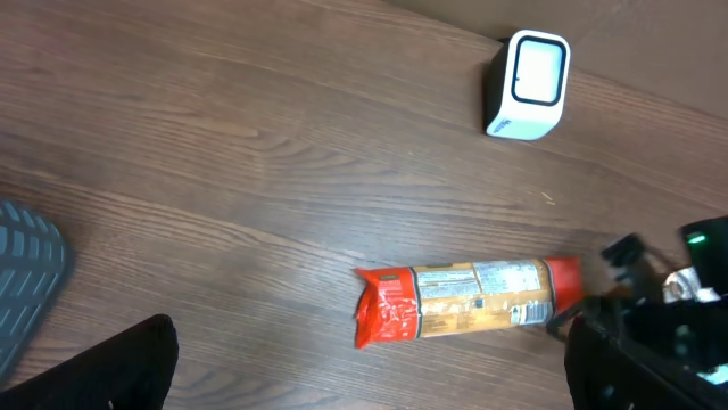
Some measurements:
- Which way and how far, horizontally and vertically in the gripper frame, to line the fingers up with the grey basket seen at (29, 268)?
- Left 0.296 metres; down 0.118 metres
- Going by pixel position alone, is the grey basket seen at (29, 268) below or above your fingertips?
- Above
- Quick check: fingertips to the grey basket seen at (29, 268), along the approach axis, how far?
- 0.193 metres
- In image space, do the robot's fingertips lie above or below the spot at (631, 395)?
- Above
